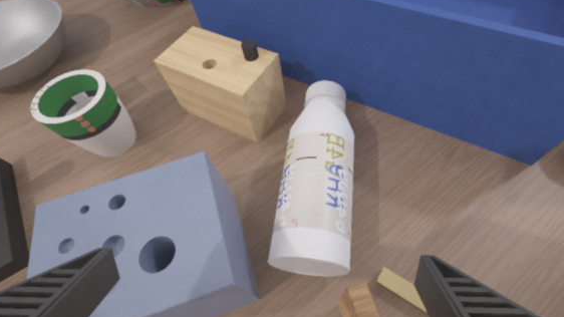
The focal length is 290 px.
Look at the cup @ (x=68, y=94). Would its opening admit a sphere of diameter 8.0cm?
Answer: nope
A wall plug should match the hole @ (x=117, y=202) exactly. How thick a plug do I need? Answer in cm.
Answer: 0.9
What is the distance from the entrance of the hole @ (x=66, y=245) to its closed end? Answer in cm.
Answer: 0.3
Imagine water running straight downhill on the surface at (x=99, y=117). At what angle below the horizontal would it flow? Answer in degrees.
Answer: 87
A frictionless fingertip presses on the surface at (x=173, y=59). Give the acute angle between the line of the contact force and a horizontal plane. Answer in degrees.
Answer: 90
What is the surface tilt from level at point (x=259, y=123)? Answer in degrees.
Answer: 90
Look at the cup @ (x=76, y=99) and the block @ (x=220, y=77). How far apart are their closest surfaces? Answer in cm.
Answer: 3.6
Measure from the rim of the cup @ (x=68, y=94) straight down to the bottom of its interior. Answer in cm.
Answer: 4.8
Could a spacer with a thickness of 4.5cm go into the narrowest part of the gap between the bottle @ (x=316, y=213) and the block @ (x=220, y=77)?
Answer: nope
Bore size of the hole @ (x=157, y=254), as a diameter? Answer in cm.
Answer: 1.7
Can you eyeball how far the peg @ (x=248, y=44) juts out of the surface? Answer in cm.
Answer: 1.0
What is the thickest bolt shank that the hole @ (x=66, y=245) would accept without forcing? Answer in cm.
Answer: 0.8
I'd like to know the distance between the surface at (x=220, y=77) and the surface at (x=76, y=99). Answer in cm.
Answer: 12.1
